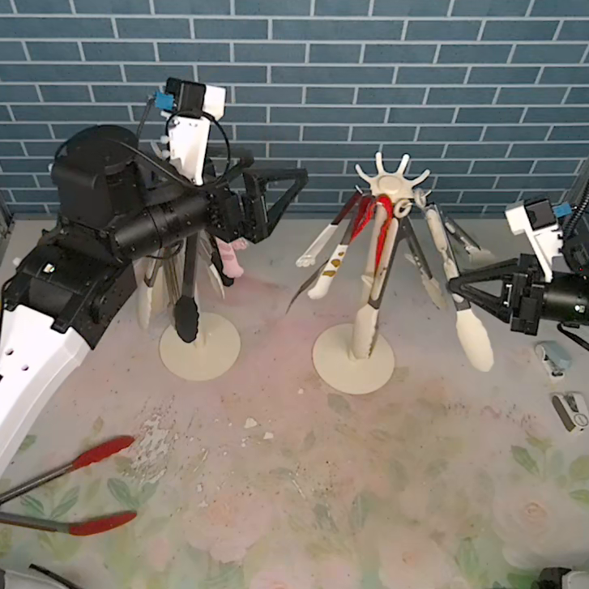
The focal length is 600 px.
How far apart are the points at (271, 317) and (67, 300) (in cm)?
63.4
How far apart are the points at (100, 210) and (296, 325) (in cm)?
63.5
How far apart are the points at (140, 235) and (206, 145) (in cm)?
10.1
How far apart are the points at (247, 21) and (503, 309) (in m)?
0.597
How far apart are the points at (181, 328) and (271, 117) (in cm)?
45.4
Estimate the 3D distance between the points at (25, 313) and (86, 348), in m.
0.056
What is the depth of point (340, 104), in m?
1.071
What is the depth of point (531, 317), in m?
0.654
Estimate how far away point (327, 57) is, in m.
0.997
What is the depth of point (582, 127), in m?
1.112
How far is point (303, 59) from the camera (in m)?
0.998
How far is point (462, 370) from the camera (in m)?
1.012
